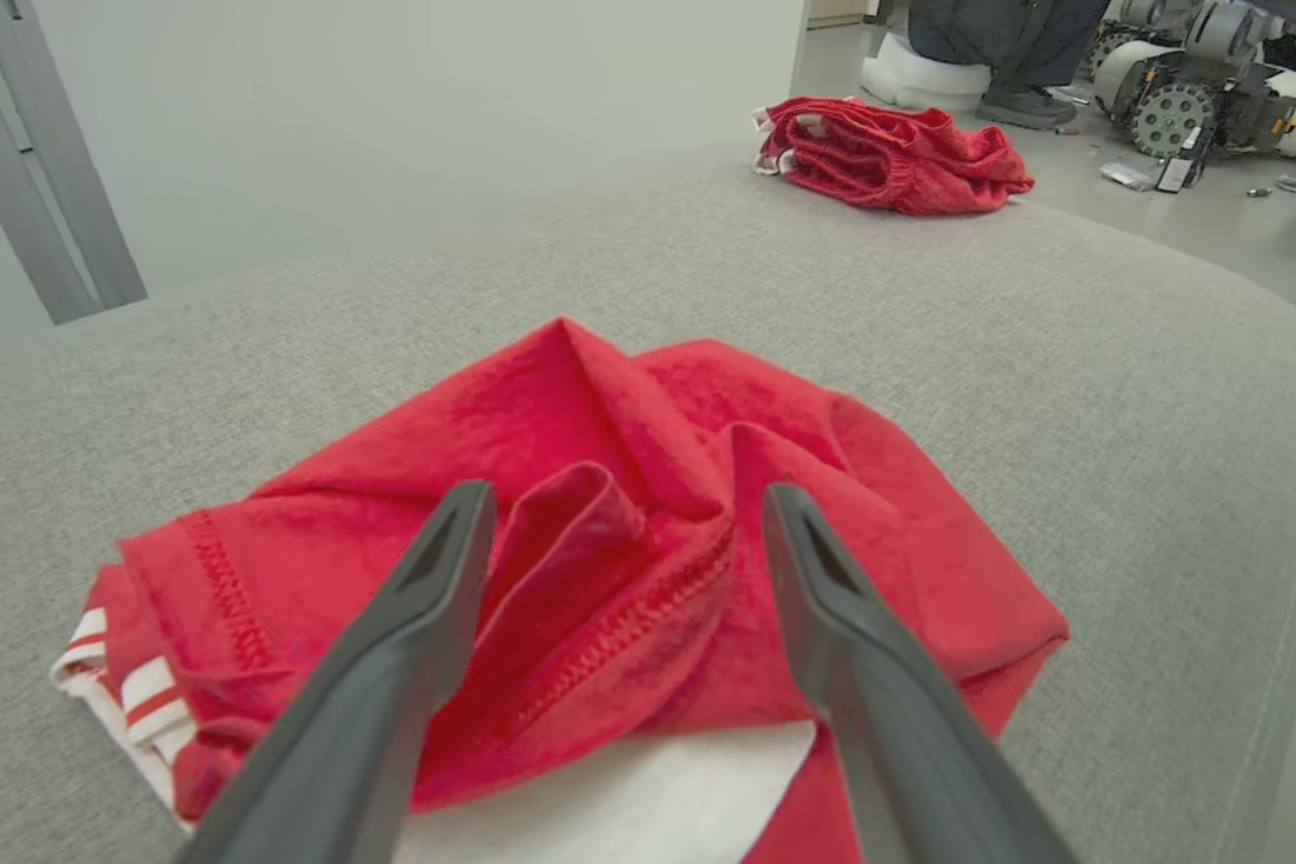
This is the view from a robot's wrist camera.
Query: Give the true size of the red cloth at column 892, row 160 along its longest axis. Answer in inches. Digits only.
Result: 7.3
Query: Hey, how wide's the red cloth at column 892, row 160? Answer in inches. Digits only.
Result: 2.3
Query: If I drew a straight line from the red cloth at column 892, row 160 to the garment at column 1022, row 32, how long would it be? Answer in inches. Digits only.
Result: 80.2
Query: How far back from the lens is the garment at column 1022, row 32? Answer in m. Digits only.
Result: 1.862
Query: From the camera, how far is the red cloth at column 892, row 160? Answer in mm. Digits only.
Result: 411
